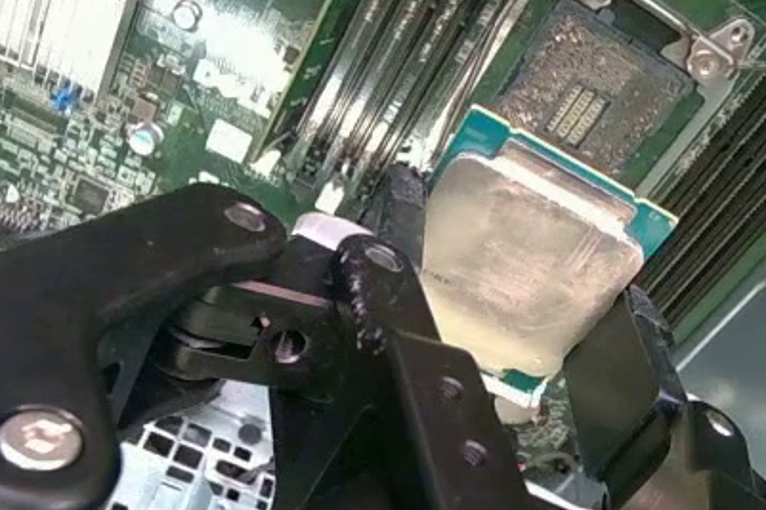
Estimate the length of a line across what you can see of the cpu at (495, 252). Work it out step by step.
True size ≈ 4.1 cm
Edge pixels: (425, 211), (601, 314)
Apparent size = sqrt((601 - 425)^2 + (314 - 211)^2) = 204 px
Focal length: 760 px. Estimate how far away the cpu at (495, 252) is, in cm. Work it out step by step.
Distance = focal length * true size / apparent size = 760 * 4.1 / 204 = 15.3 cm
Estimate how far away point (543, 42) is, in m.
0.232
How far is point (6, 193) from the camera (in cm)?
26.9
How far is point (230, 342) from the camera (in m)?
0.104
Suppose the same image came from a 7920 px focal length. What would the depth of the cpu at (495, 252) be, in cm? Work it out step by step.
Distance = focal length * true size / apparent size = 7920 * 4.1 / 204 = 159.2 cm
